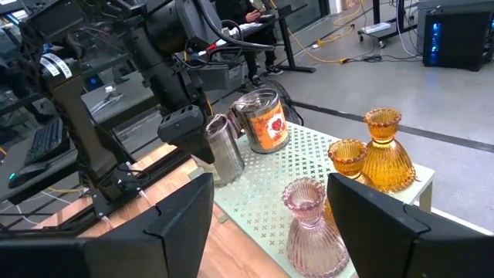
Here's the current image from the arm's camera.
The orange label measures 0.059 m across.
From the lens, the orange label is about 0.404 m away.
